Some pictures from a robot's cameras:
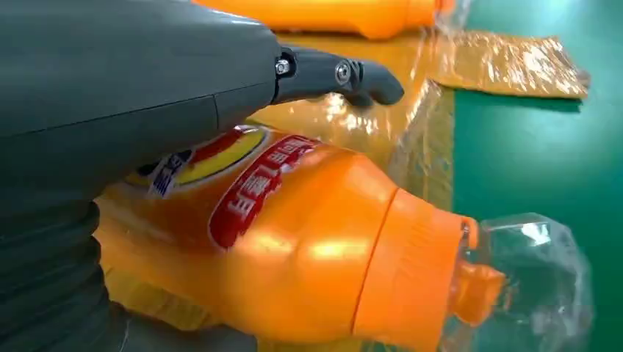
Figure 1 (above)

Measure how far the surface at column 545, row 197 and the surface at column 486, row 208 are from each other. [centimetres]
4.1
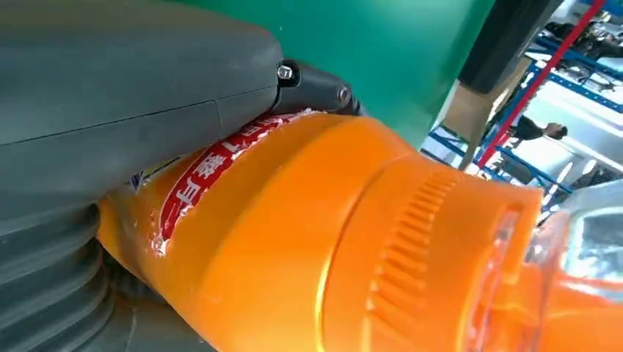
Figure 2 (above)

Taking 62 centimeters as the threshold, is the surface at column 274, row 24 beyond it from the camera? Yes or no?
no
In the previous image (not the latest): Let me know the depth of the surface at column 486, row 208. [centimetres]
20.3
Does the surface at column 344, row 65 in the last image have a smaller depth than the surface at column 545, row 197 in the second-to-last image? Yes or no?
no
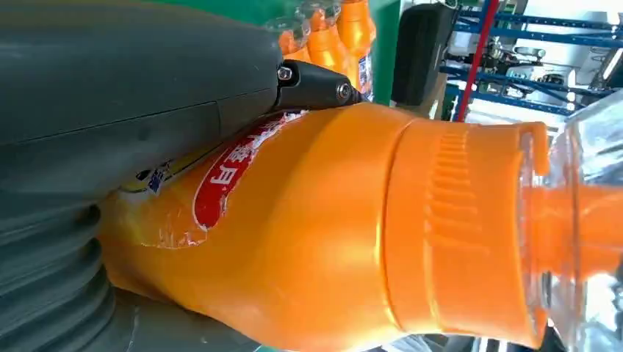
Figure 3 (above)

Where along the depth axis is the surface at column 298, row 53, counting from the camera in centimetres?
39.2
